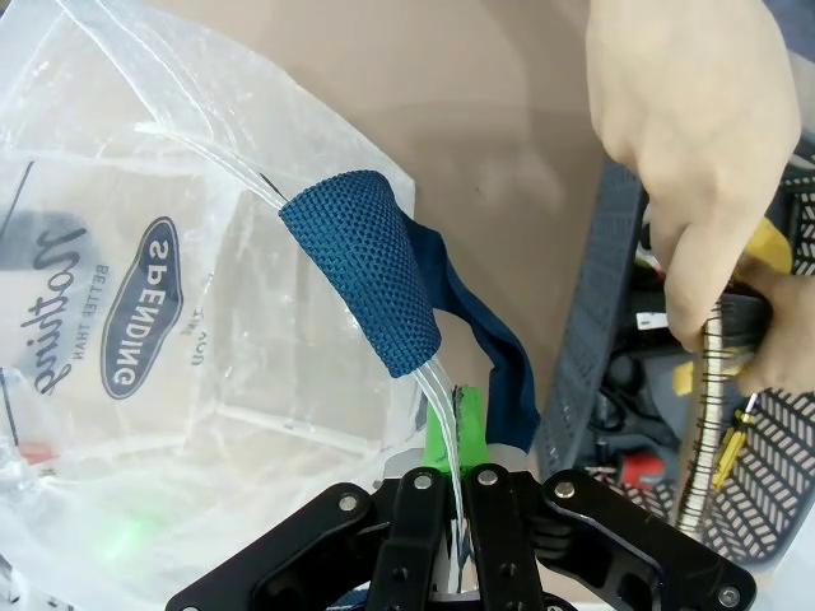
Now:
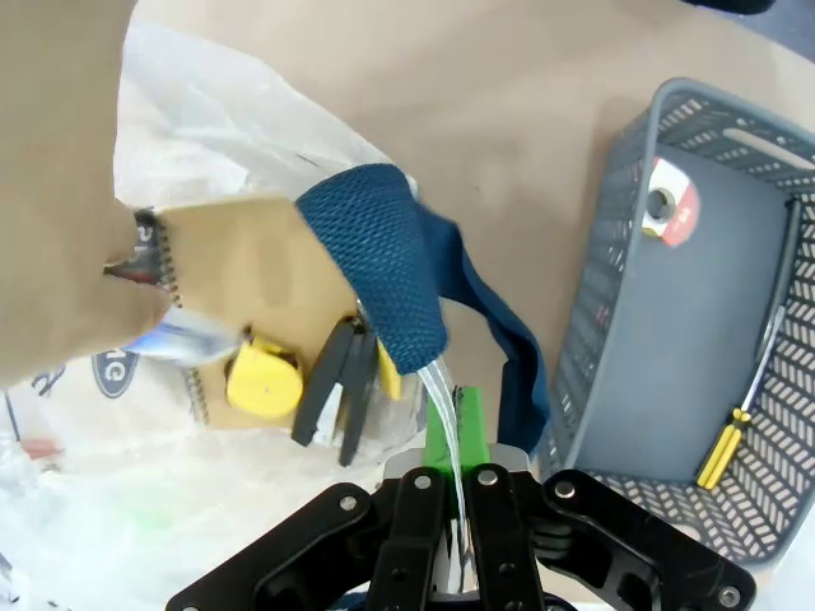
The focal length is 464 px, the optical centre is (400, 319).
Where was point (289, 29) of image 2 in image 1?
[289, 30]
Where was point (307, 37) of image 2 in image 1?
[307, 38]
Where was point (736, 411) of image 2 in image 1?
[738, 412]
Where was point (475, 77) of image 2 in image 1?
[475, 77]
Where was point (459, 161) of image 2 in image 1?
[458, 161]
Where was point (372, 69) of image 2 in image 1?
[372, 69]
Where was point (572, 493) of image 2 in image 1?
on the gripper
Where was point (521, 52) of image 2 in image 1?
[520, 53]
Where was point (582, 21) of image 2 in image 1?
[581, 21]
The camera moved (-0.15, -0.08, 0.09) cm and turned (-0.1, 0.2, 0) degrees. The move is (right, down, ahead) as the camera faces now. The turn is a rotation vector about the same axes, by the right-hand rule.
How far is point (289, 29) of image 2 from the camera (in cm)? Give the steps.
Same point in image 1: (289, 30)
Lens distortion: too large to triangulate
Estimated depth ≈ 30.6 cm
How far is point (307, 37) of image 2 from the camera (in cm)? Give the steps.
Same point in image 1: (307, 38)
Lens distortion: too large to triangulate
Estimated depth ≈ 30.6 cm
